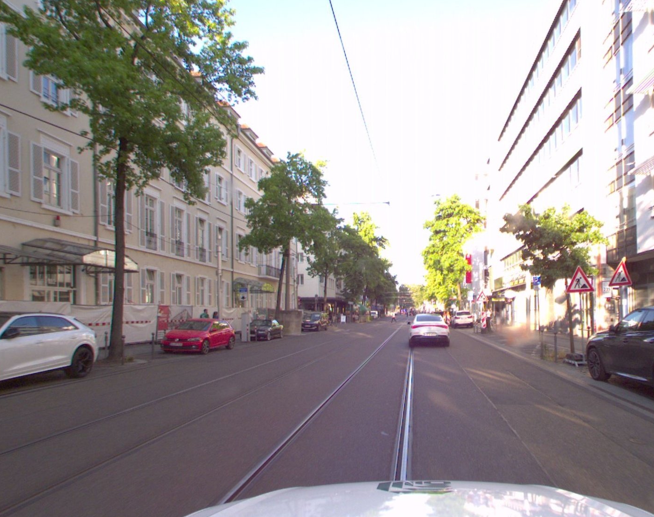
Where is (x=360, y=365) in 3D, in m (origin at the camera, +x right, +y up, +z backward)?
(1.00, -3.04, -12.68)

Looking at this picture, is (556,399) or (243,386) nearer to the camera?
(556,399)

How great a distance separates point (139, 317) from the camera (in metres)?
23.6

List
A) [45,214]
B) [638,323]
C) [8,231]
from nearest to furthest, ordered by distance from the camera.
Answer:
[638,323] → [8,231] → [45,214]

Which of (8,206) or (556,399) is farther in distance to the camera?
(8,206)

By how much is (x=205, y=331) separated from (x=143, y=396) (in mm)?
11149

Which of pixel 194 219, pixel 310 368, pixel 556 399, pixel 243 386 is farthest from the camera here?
pixel 194 219

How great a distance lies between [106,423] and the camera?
6945mm

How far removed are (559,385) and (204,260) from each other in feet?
89.9

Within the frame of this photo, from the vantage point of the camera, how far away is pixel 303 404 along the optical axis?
7.45 meters

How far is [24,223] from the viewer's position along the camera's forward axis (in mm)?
18770

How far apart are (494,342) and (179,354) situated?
14.5m

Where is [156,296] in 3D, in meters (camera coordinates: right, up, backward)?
(-9.03, -2.20, -26.81)

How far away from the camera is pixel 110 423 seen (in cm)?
696

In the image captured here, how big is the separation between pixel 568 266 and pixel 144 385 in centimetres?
1185

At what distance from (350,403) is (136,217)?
21.0 meters

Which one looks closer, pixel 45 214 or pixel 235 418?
pixel 235 418

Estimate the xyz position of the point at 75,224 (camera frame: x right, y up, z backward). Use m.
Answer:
(-10.20, 1.23, -21.33)

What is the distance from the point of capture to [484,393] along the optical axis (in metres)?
7.78

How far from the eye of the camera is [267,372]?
39.8ft

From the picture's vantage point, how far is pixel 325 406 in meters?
7.29

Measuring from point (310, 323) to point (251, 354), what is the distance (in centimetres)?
2386

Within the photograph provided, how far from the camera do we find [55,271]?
20.3 m
